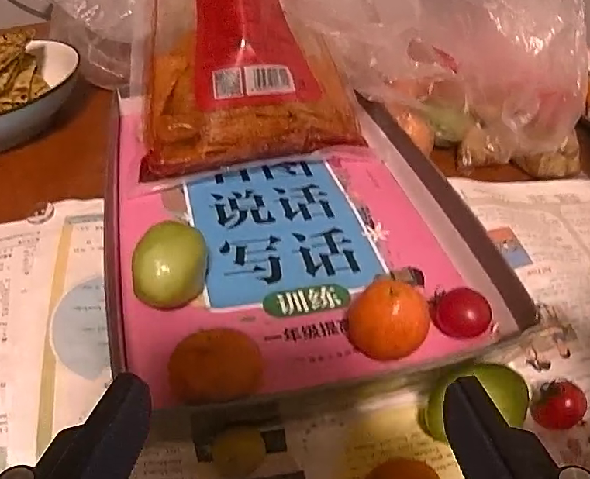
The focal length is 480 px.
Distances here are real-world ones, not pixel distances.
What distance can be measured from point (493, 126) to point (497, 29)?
0.107 meters

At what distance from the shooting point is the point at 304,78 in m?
0.352

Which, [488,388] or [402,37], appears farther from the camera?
[402,37]

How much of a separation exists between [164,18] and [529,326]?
0.341 meters

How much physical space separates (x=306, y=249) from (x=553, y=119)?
0.867ft

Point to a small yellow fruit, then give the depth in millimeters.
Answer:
[238, 450], 193 millimeters

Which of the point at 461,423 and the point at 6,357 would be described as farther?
the point at 6,357

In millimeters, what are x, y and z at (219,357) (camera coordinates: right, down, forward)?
(-32, 50, 195)

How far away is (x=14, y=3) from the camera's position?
1005mm

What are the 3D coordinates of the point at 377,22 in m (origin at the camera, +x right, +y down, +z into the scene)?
(0.064, -0.170, 0.343)

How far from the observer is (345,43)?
1.183 feet

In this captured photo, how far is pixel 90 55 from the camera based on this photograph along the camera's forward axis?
0.420 metres

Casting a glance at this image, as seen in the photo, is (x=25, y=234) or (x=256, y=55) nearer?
(x=25, y=234)

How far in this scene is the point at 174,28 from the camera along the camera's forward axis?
0.342m

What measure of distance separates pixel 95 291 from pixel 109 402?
189mm

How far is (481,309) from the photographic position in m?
0.248

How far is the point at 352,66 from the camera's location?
387 millimetres

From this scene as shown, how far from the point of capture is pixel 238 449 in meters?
0.193
